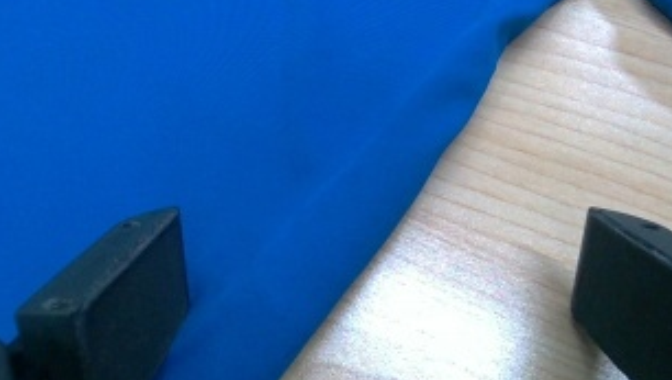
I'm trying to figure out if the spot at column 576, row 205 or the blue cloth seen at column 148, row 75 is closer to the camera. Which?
Closer: the spot at column 576, row 205
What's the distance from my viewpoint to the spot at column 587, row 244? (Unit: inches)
3.3 inches from the camera.
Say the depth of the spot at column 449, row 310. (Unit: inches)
It's 4.0 inches away.
